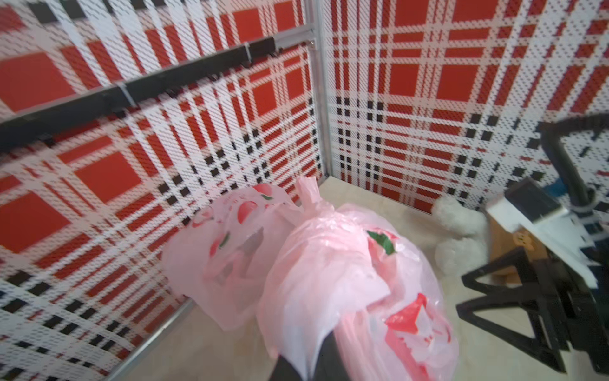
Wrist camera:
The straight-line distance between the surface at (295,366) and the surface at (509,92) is 0.560 m.
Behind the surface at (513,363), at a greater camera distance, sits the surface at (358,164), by 0.371 m.
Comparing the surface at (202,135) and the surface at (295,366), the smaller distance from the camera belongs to the surface at (295,366).
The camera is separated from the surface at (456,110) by 0.474 m.
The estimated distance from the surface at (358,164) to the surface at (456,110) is 0.320 m.
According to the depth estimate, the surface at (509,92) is 0.402 m from the camera.
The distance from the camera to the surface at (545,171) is 0.437 m.
